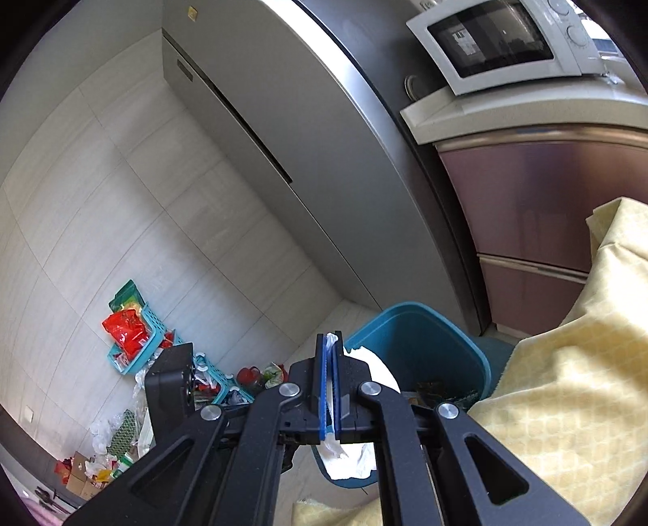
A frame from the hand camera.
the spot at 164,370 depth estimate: 12.5 cm
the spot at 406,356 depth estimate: 35.5 cm
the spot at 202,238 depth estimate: 110.8 cm
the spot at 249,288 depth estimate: 126.4 cm
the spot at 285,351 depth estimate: 142.0 cm
